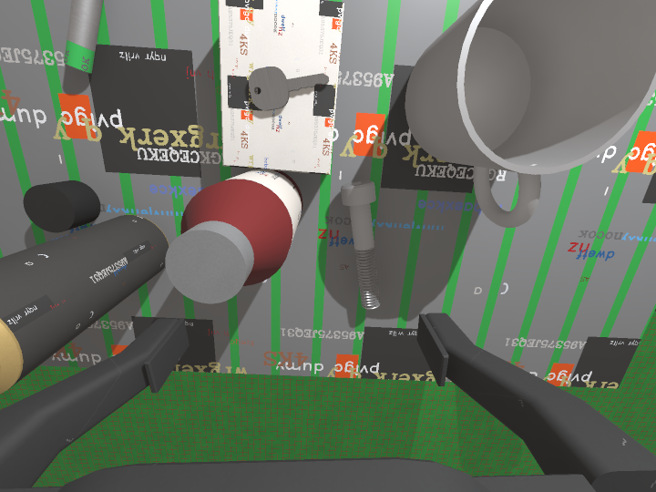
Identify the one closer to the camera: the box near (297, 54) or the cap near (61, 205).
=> The box.
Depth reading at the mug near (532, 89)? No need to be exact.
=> About 20cm.
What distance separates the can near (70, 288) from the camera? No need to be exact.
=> About 15cm.
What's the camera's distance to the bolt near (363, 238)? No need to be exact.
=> About 22cm.
